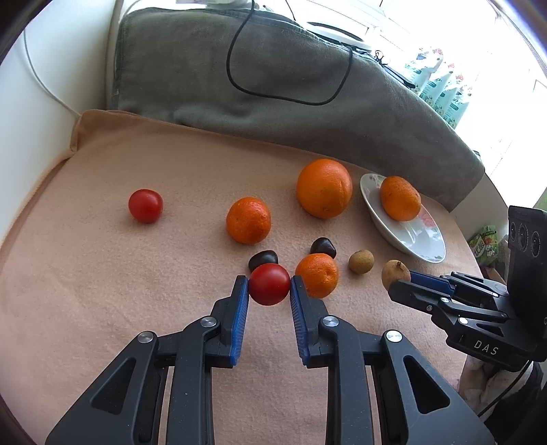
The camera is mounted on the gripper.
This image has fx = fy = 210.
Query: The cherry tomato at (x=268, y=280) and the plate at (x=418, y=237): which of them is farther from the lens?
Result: plate
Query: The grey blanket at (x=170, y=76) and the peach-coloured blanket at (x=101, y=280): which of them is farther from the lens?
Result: grey blanket
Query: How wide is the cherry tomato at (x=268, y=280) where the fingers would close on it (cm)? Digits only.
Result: 2.3
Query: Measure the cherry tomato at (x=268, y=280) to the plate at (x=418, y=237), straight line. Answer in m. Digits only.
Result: 0.293
